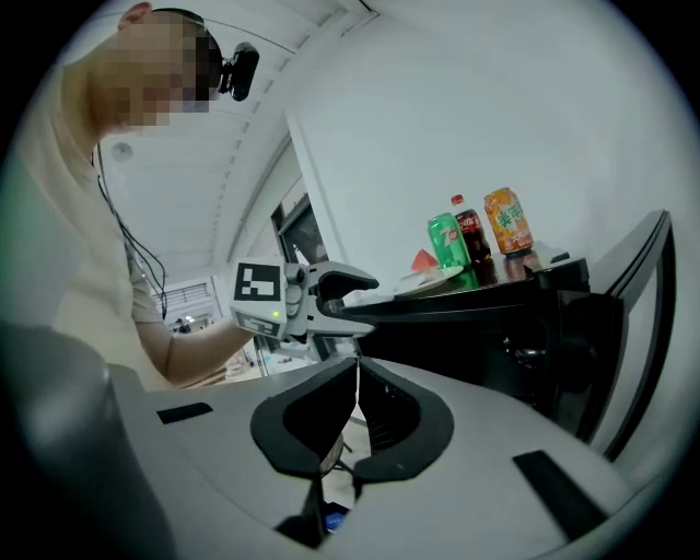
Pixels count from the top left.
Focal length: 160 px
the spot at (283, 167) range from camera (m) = 1.34
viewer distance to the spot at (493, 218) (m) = 0.23
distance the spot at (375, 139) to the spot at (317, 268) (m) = 0.67
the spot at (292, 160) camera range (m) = 1.25
